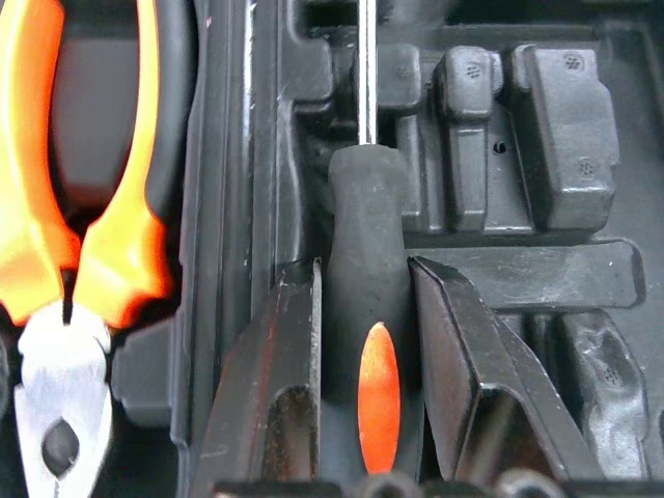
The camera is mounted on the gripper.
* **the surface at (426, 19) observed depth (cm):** 12
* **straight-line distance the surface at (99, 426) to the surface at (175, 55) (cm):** 9
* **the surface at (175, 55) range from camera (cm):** 10
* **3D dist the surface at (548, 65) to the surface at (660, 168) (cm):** 4
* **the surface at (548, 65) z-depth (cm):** 11
